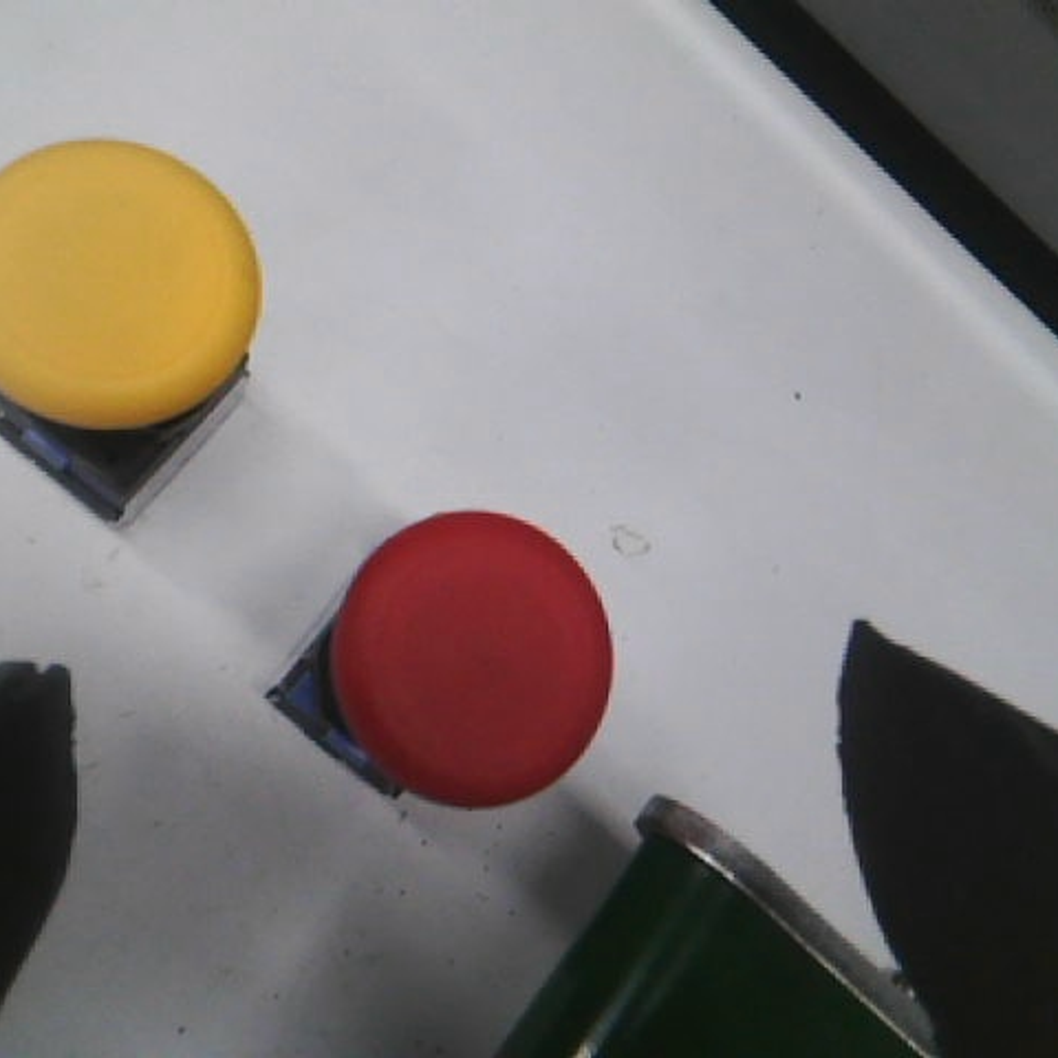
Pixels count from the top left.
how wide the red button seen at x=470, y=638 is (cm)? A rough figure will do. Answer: Looks like 4 centimeters.
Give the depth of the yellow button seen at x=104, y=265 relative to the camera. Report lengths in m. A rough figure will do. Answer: The depth is 0.14 meters.
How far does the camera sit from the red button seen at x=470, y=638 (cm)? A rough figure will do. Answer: Maybe 14 centimeters.
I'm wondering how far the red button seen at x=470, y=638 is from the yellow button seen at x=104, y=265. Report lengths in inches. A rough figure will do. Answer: Around 3 inches.
